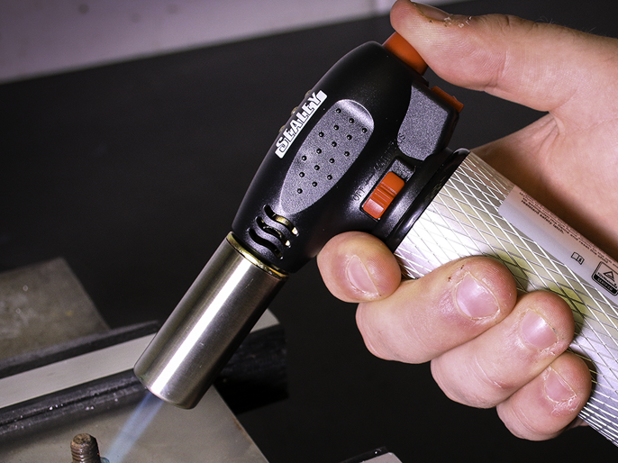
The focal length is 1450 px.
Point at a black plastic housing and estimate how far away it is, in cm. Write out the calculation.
Location: (346, 159)
Edges: (253, 255), (422, 79)
Size in pixels = √((422 − 253)² + (255 − 79)²) = 244 px
Actual size ≈ 6.8 cm
Depth = focal length × actual size ÷ size in pixels = 1450 × 6.8 ÷ 244 = 40.4 cm
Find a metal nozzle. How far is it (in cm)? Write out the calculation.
Location: (207, 326)
Edges: (157, 395), (254, 258)
Size in pixels = √((254 − 157)² + (395 − 258)²) = 168 px
Actual size ≈ 4.8 cm
Depth = focal length × actual size ÷ size in pixels = 1450 × 4.8 ÷ 168 = 41.4 cm
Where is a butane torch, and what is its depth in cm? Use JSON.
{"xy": [459, 218], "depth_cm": 41.3}
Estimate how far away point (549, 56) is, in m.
0.461
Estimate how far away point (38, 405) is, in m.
0.440
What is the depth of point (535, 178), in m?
0.518
